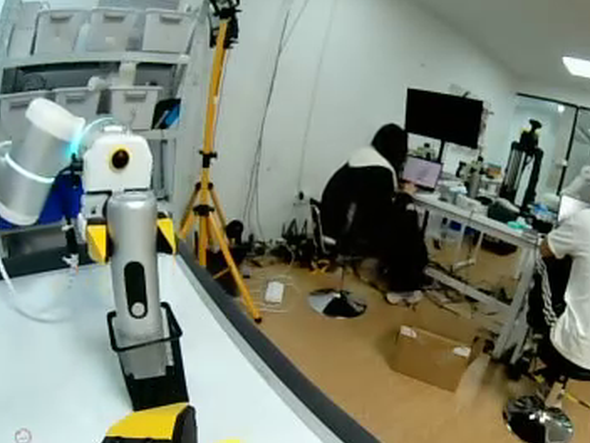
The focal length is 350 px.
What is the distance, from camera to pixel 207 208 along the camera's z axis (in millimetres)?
1933

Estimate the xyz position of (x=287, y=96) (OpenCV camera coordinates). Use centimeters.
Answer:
(-10.8, -105.2, 289.1)

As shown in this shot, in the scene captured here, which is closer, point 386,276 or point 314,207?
point 314,207

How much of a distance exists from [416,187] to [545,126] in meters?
4.192

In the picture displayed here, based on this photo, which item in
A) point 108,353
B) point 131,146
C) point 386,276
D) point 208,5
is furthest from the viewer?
point 386,276

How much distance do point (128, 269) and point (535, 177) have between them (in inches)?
177.18

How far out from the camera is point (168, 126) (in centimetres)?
196.7

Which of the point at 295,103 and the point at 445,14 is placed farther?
the point at 445,14

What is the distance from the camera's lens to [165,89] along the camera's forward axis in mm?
2004

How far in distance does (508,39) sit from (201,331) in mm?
4691

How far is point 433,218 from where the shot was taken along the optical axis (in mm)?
3879

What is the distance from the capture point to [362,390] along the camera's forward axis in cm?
144.0

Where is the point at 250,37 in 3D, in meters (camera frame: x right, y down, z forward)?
(-0.438, -1.446, 2.555)

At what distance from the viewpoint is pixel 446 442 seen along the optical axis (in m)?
1.114

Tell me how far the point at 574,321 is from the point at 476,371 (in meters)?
0.786

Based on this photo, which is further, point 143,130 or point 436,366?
point 143,130

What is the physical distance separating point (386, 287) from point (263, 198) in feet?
4.200

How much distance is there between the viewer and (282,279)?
2499mm

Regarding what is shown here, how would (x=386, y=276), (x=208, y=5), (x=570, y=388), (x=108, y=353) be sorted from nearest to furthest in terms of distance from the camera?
(x=108, y=353), (x=570, y=388), (x=208, y=5), (x=386, y=276)

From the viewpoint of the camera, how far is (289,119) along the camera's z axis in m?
2.965

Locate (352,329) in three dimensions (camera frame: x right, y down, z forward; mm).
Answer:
(315, 613, 1924)

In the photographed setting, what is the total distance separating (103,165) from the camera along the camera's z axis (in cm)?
34.9

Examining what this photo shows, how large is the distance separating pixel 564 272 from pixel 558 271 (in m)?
0.025
